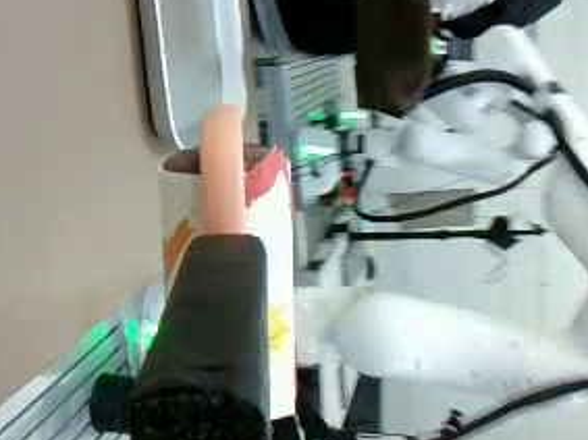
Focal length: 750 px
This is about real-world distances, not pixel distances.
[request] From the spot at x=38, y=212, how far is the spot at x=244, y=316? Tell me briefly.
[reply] The distance is about 45.9 cm.
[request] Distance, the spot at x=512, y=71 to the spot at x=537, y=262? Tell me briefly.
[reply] Approximately 287.1 cm.
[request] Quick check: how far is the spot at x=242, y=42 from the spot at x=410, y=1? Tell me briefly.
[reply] Approximately 28.2 cm.
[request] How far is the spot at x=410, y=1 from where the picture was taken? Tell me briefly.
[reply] Roughly 82.9 cm from the viewpoint.
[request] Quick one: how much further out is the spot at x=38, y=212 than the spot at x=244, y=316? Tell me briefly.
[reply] The gap is 41.8 cm.
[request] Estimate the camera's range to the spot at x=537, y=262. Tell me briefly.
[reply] Its depth is about 376.7 cm.
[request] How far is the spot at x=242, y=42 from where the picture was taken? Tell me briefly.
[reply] Roughly 102.2 cm from the viewpoint.
